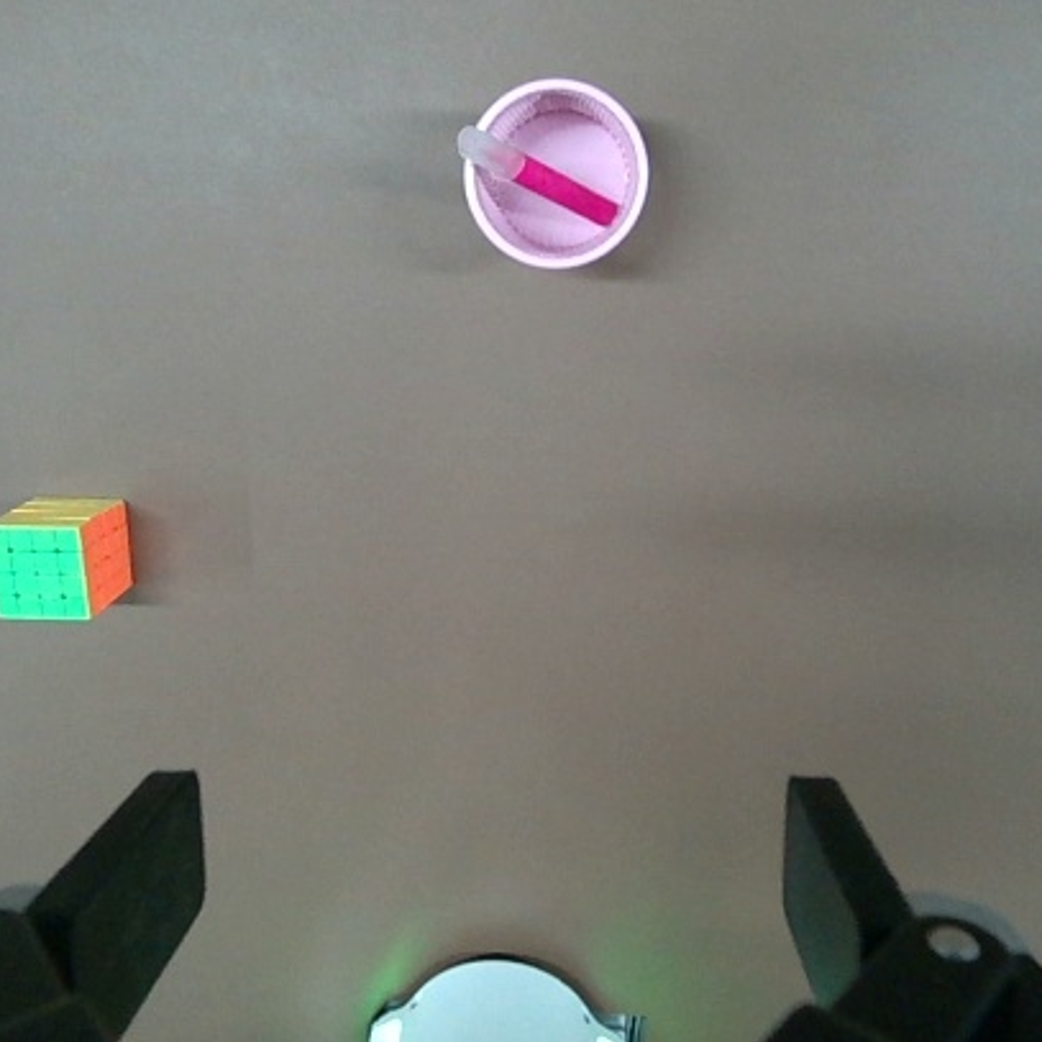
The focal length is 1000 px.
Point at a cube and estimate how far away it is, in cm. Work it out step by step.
Location: (62, 551)
Edge pixels: (58, 497), (58, 618)
Apparent span = 618 - 497 = 121 px
Real span ≈ 7.7 cm
Distance from the camera = focal length × real span / apparent span = 1000 × 7.7 / 121 = 63.6 cm
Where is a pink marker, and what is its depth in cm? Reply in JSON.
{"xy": [500, 157], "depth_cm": 47.7}
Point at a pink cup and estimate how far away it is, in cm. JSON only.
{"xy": [567, 124], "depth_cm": 55.7}
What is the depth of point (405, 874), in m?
0.695
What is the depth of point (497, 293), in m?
0.593
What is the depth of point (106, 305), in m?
0.603
